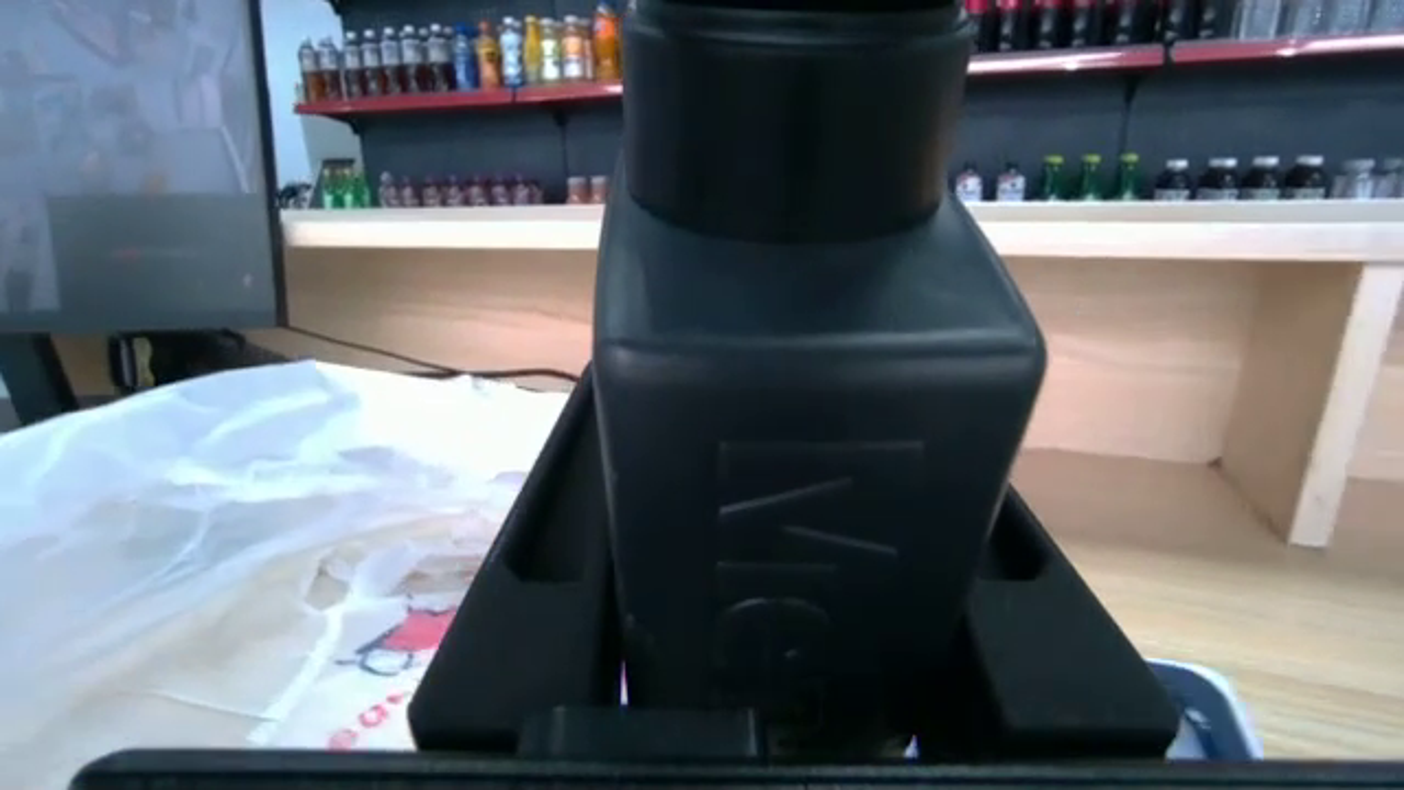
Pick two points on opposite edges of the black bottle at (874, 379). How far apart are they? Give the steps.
Actual size ≈ 3.5 cm
Edges: (595, 378), (1038, 381)
Size in the image = √((1038 - 595)² + (381 - 378)²) = 443 px
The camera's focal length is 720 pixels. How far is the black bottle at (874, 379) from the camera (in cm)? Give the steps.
Depth = focal length × actual size / size in the image = 720 × 3.5 / 443 = 5.7 cm
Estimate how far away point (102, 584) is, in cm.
29.0
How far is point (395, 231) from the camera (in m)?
0.512
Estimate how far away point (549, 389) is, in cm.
60.5
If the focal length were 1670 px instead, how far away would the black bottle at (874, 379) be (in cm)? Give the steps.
Depth = focal length × actual size / size in the image = 1670 × 3.5 / 443 = 13.2 cm
